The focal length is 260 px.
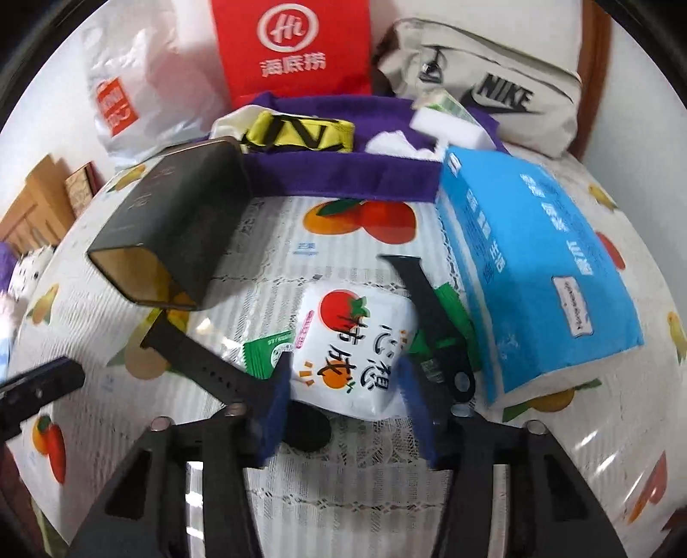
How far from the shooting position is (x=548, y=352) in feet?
0.24

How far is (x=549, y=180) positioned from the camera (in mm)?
129

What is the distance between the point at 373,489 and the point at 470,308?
0.11 meters

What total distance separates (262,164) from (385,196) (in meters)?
0.10

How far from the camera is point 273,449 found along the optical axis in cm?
7.0

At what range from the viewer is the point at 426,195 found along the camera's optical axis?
0.639 ft

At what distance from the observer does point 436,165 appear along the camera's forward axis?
17.3 cm

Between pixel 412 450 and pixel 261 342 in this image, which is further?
pixel 261 342

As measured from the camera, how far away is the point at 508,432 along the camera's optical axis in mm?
64

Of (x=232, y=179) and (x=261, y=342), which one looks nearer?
(x=261, y=342)

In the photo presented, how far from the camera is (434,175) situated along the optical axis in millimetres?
179

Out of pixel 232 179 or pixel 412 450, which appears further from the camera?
pixel 232 179

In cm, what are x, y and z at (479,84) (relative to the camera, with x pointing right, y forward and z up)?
(17.9, 24.7, 28.6)

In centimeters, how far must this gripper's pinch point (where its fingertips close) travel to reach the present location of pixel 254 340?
5.5

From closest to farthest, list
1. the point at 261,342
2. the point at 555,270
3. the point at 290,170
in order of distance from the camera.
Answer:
the point at 555,270
the point at 261,342
the point at 290,170

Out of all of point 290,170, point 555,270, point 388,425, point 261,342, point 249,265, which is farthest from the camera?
point 290,170

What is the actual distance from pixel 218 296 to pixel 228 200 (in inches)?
2.76

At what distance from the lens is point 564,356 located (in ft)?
0.23

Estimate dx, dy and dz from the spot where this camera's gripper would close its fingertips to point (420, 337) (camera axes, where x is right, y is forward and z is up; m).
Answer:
(0.035, 0.002, 0.013)

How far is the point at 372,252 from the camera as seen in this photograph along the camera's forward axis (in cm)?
17.2

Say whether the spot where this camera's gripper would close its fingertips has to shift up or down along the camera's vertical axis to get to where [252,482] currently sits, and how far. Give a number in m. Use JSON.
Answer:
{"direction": "down", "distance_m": 0.052}

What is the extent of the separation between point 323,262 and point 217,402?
10.6 cm

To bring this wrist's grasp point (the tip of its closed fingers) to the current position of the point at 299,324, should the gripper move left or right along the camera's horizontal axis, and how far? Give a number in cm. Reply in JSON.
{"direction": "left", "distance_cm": 2.3}

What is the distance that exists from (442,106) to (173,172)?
255 millimetres

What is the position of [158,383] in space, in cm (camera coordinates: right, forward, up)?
(-11.2, 11.9, -5.4)

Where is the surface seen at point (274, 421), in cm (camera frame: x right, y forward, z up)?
(-2.4, 7.7, -4.2)

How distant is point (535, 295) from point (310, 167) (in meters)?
0.17
